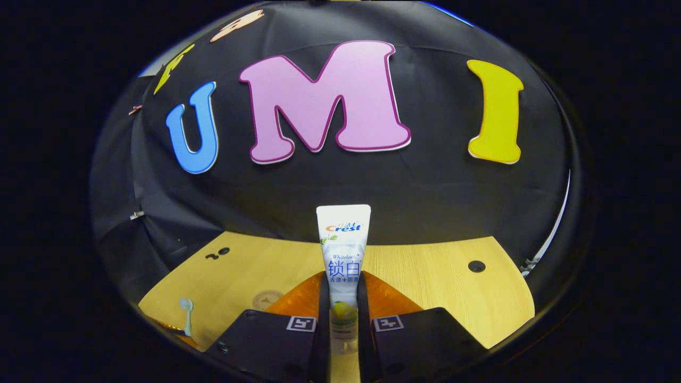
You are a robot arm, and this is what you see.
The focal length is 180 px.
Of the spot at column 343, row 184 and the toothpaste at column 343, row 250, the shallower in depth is the toothpaste at column 343, row 250.
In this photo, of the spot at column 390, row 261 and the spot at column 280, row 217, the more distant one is the spot at column 280, row 217.
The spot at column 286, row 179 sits 0.400 meters from the camera.
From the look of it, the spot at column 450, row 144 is 0.292 meters from the camera.
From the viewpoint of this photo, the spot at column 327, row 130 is 0.318 meters away.
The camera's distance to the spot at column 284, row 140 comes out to 0.338 meters.
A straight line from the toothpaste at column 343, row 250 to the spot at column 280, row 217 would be 0.415 meters long.
